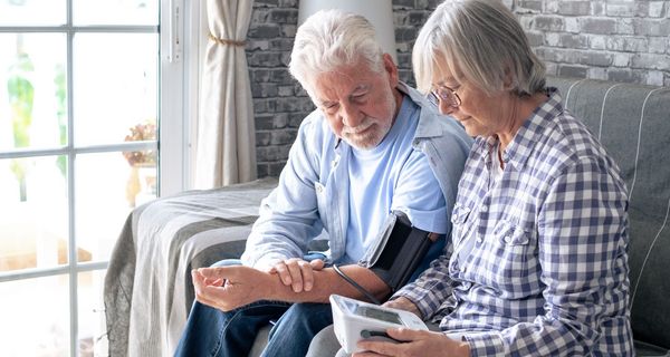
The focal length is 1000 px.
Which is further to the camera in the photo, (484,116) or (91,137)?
(91,137)

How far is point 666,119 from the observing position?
2221mm

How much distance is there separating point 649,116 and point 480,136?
57 centimetres

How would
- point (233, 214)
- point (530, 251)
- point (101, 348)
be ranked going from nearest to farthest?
point (530, 251), point (233, 214), point (101, 348)

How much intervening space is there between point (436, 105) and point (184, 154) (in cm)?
147

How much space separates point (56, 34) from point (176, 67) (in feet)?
1.38

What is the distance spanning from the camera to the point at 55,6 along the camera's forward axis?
3.14 m

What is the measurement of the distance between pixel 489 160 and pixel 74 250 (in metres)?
1.88

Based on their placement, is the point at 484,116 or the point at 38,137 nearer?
the point at 484,116

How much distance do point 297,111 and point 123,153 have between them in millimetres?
645

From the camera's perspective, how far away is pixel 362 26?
2123 mm

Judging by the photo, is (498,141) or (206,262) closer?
(498,141)

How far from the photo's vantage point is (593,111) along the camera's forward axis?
2412 millimetres

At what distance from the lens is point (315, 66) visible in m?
2.10

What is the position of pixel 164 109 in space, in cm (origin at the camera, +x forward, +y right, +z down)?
(341, -58, -23)

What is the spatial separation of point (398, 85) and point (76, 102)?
4.73 feet

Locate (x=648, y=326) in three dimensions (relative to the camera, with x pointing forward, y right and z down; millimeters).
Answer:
(2170, 677, 320)

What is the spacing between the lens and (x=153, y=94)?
3.40 meters

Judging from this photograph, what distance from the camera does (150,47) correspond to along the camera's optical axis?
3.36 metres

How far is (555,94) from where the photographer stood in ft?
5.94

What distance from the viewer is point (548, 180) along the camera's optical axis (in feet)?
5.51

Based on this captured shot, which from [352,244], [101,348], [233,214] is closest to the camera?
[352,244]

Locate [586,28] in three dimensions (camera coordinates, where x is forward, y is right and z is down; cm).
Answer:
(293, 73, -44)
